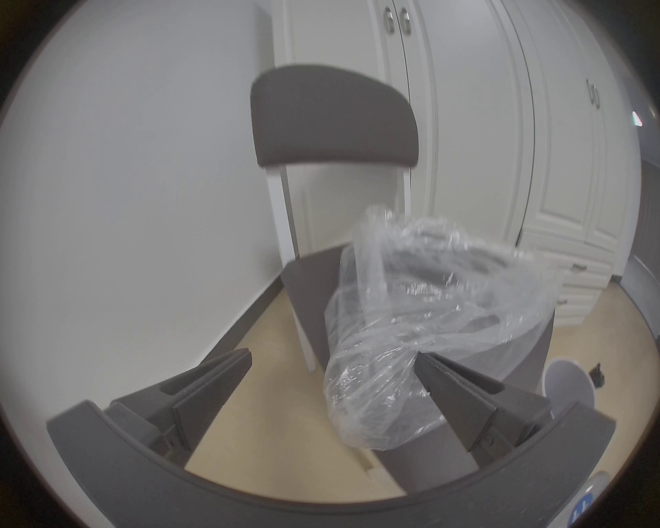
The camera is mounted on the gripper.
1. closer one? the spot at (477, 200) / the spot at (215, 334)
The spot at (477, 200).
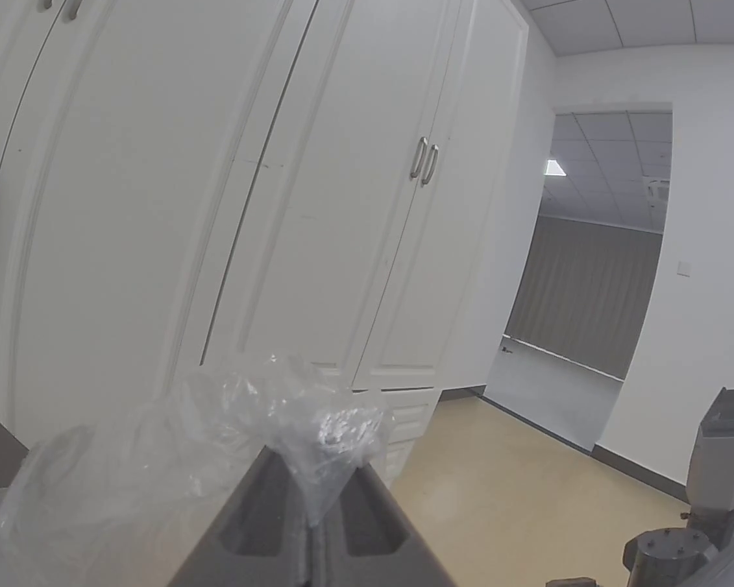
2. closer one? the spot at (400, 356) / the spot at (307, 269)
The spot at (307, 269).
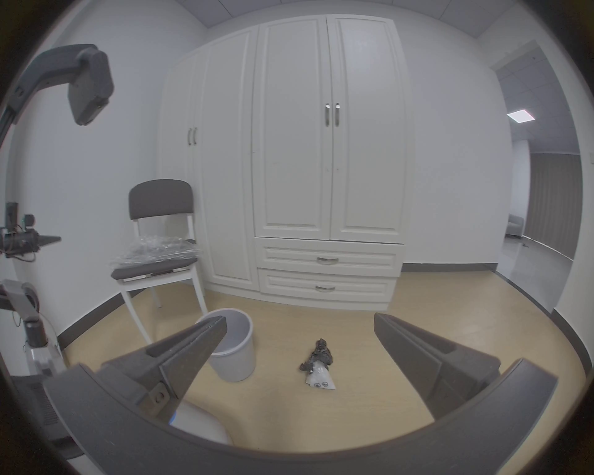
3. closer one? the spot at (392, 258) / the spot at (312, 102)
The spot at (312, 102).
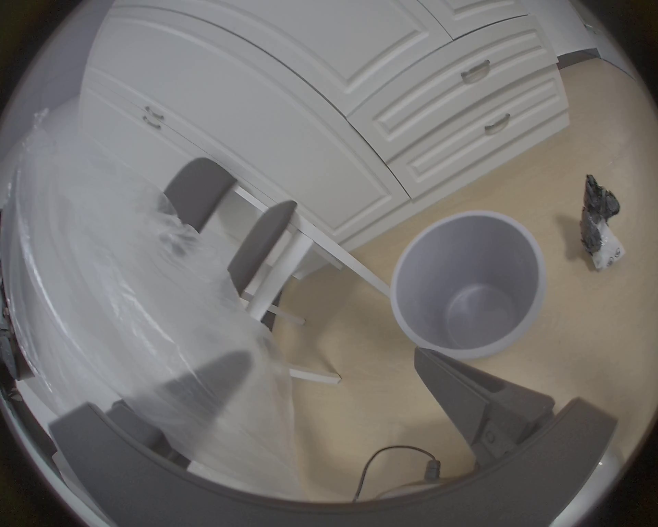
4. closer one? the spot at (320, 223) / the spot at (409, 372)
The spot at (409, 372).
